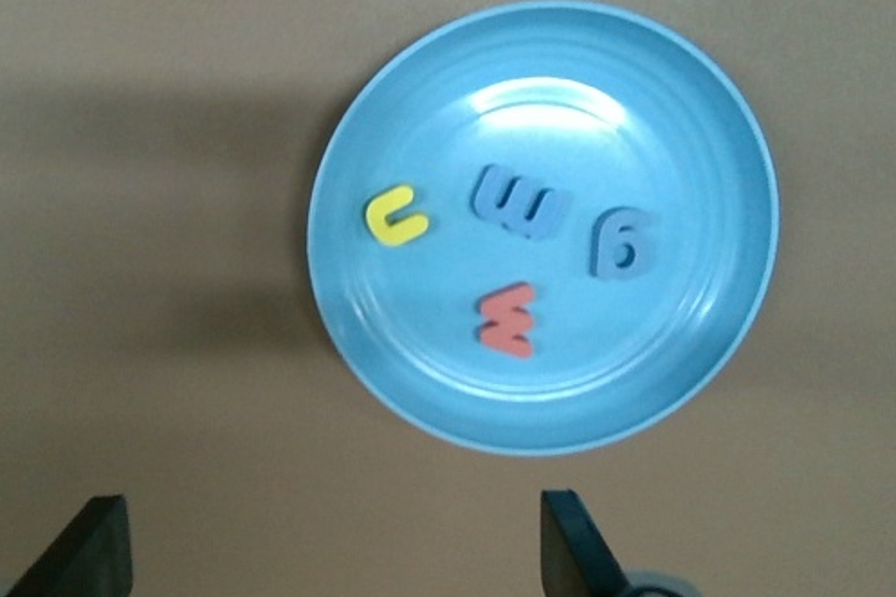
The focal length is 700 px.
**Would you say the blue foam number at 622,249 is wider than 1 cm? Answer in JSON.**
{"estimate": true}

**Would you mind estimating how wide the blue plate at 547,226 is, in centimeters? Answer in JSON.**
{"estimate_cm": 19}

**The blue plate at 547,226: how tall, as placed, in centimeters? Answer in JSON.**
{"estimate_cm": 2}

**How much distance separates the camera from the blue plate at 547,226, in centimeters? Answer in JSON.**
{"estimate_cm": 31}

